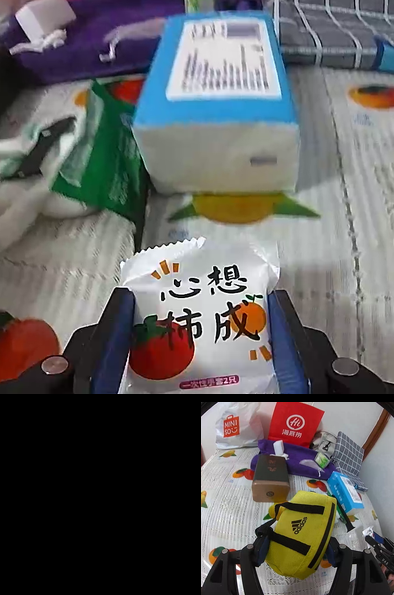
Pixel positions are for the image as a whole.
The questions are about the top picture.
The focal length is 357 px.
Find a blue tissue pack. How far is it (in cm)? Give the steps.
Pixel: (216, 104)
Edge pixels: (137, 103), (292, 100)
Span in pixels = √((292 − 137)² + (103 − 100)²) = 155 px
True span ≈ 8.6 cm
Depth = focal length × true span ÷ span in pixels = 357 × 8.6 ÷ 155 = 19.8 cm
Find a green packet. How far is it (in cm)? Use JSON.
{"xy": [101, 156], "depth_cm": 21.2}
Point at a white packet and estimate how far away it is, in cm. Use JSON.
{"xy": [202, 329], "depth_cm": 11.1}
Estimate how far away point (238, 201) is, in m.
0.212
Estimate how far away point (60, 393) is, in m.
0.068
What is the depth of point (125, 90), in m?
0.310
